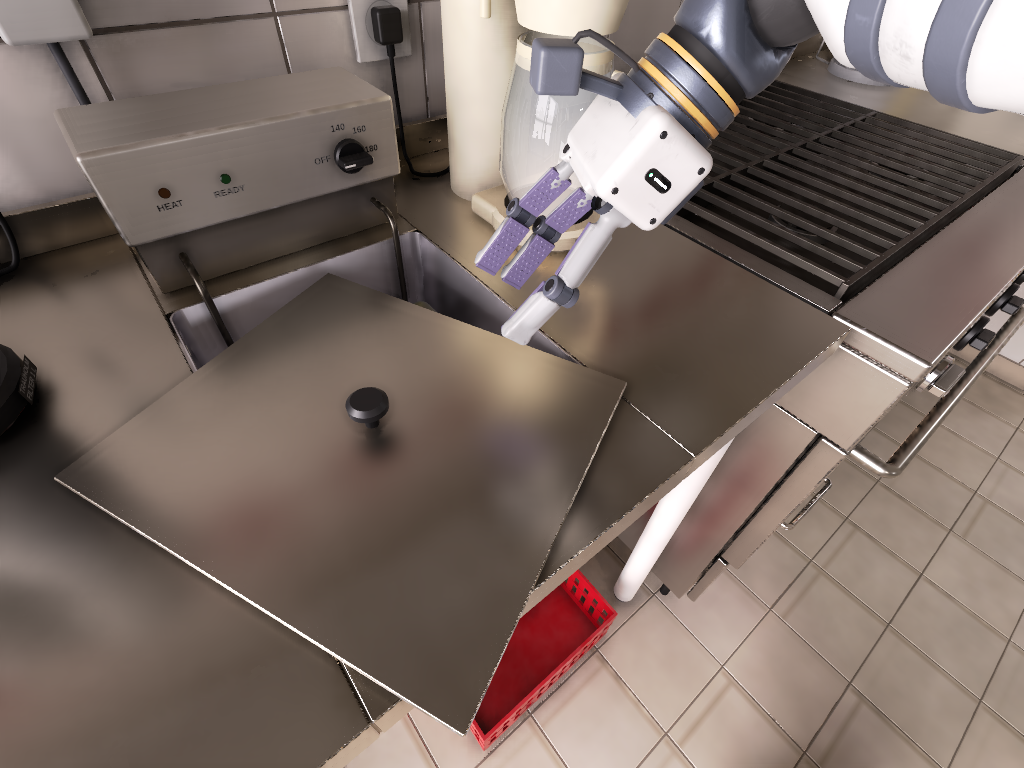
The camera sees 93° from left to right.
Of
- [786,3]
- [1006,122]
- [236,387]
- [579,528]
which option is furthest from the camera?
[1006,122]

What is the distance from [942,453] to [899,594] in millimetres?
584

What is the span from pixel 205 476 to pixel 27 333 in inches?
11.40

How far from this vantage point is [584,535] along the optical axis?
14.30 inches

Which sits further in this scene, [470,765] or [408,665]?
[470,765]

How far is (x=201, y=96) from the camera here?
20.10 inches

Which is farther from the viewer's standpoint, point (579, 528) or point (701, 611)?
point (701, 611)

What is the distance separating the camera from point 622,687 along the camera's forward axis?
1.066 meters

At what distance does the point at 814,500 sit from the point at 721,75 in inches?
46.70

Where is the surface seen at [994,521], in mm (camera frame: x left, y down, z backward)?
(-1370, 390, -1386)

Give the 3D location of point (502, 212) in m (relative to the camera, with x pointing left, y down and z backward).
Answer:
(0.012, -0.221, -0.629)

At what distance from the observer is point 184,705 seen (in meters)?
0.281

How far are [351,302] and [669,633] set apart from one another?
106.3 cm

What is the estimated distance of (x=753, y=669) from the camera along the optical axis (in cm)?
110.2

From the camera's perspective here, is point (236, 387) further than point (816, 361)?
No

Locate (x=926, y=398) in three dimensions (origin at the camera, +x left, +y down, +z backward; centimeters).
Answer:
(-144.8, 5.1, -170.5)

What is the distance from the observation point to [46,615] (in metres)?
0.310

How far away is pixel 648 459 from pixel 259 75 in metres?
0.654

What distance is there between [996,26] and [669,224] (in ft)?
1.795

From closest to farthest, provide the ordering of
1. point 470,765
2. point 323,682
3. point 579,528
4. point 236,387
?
point 323,682 → point 579,528 → point 236,387 → point 470,765

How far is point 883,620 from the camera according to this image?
46.78 inches

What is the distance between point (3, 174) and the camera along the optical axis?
1.710ft

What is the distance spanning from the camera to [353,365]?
0.463 metres
